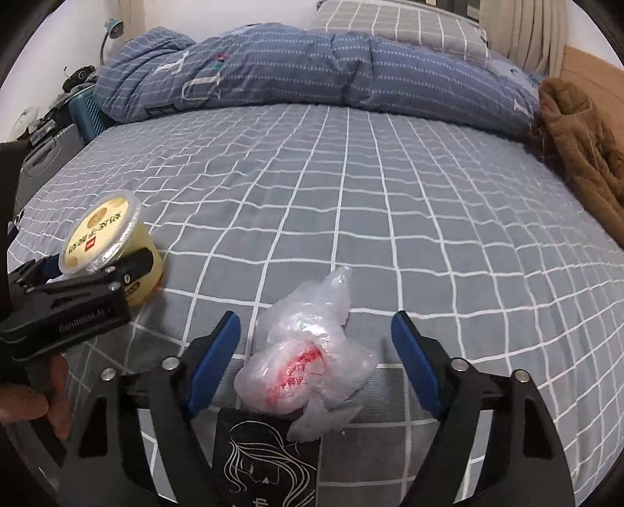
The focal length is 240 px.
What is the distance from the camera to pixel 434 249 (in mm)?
195

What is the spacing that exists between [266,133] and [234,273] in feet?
1.08

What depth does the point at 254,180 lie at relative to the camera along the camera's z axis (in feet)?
0.89

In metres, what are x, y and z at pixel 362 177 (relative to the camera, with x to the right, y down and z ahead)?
(0.054, -0.094, 0.280)

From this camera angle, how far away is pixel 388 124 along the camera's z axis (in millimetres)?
463

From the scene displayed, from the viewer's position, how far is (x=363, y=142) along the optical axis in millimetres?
377

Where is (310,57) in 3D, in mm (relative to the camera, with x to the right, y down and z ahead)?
(-18, -469, 432)

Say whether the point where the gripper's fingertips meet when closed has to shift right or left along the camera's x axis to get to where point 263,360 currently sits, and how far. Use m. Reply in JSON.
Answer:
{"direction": "left", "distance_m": 0.023}

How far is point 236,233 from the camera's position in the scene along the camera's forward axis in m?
0.21

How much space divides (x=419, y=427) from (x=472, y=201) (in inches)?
10.44

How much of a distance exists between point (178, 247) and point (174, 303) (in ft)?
0.20

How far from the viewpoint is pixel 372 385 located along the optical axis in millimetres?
124

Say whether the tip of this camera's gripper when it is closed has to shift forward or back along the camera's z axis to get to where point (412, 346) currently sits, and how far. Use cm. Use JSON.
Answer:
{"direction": "back", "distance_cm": 4.0}

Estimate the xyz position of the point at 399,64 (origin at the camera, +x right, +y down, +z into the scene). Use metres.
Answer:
(0.197, -0.460, 0.423)

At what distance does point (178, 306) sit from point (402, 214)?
0.716 ft

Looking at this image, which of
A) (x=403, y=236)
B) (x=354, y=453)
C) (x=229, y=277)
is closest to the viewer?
(x=354, y=453)

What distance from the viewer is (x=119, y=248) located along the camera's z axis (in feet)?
0.38

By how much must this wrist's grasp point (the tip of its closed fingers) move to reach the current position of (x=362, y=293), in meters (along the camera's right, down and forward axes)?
(0.030, -0.009, 0.037)

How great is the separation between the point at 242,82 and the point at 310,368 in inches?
26.26

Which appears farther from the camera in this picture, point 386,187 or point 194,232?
point 386,187

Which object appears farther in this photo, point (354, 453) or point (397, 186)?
point (397, 186)

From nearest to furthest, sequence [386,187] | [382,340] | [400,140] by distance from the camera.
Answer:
[382,340] → [386,187] → [400,140]

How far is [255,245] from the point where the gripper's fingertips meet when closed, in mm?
95

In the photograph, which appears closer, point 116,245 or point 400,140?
point 116,245

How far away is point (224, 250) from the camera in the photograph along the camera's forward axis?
192mm

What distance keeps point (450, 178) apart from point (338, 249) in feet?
0.74

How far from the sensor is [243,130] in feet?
1.37
